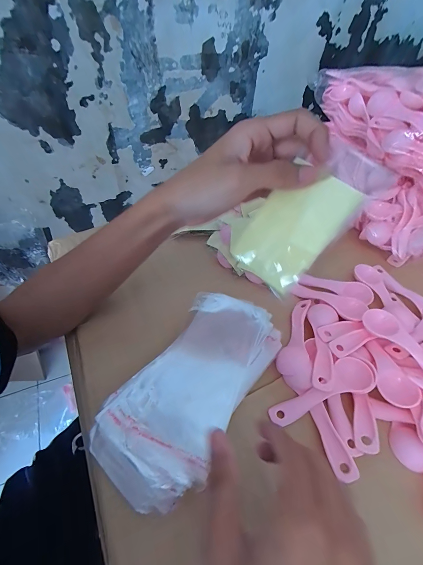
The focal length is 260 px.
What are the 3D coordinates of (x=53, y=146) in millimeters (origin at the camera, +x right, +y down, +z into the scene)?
(-448, -385, 731)

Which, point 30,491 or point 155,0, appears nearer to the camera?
point 30,491

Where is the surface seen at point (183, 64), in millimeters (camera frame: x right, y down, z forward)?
(-77, -596, 716)

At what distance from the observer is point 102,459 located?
0.737ft

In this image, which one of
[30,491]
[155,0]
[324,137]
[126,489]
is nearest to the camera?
[324,137]

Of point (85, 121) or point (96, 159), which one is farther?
point (96, 159)

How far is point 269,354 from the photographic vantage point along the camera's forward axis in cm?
28.5

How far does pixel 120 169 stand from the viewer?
860 millimetres

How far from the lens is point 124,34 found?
60.8cm

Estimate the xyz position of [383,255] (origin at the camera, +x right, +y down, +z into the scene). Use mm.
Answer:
(260, -40, 410)

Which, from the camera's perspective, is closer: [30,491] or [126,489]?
[126,489]

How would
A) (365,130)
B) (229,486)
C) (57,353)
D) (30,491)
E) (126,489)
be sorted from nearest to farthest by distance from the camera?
(229,486), (126,489), (365,130), (30,491), (57,353)

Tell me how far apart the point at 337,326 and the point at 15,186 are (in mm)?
915

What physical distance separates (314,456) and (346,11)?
112.9 cm

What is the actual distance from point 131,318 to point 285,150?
25.1 cm

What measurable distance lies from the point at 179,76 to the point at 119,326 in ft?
2.476

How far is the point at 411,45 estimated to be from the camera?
0.941 meters

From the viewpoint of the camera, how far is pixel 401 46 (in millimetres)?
929

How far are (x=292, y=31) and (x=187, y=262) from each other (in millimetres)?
826

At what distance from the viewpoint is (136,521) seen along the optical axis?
0.211m

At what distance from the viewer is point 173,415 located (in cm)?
23.7

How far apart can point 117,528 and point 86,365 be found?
143mm

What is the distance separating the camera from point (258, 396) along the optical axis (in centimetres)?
27.8
